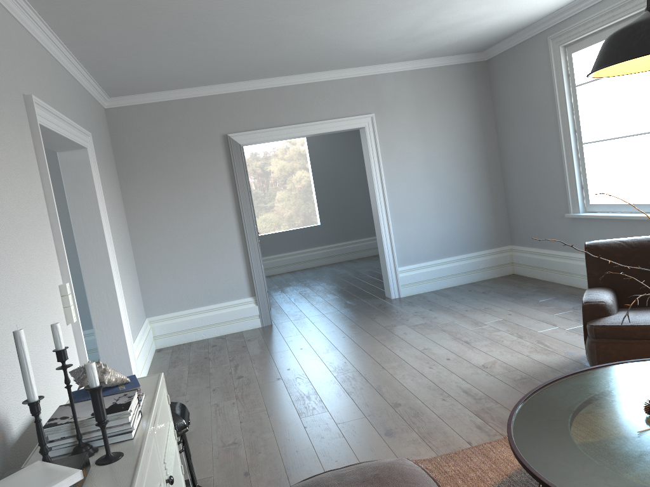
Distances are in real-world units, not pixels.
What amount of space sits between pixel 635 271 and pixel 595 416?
1.94 m

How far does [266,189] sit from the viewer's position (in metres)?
12.7

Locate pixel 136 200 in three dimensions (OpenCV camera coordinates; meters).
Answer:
(-2.04, -0.42, 6.09)

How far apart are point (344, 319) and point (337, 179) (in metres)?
4.96

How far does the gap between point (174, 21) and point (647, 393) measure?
352 centimetres

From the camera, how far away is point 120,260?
5.18 metres

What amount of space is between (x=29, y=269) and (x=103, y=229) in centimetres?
204

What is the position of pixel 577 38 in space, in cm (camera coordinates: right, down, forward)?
(236, -188, 525)

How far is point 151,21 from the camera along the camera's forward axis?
3798mm

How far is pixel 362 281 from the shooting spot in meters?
8.22

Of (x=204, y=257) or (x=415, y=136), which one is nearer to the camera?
(x=204, y=257)

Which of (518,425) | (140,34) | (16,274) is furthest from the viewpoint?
(140,34)

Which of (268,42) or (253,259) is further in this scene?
(253,259)

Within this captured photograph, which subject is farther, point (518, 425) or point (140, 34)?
point (140, 34)

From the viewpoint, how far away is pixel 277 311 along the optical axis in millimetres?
7120

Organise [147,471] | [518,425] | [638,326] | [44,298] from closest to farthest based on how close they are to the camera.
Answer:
[147,471] < [518,425] < [44,298] < [638,326]

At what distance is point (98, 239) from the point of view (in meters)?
4.57

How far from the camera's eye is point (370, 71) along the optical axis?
21.4 ft

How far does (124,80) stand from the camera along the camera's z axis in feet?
17.3

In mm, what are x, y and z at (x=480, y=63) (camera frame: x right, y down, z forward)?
(1885, -2142, 6839)

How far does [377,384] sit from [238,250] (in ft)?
9.31

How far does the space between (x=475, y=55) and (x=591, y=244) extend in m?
3.74

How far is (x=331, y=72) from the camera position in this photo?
6.39 m
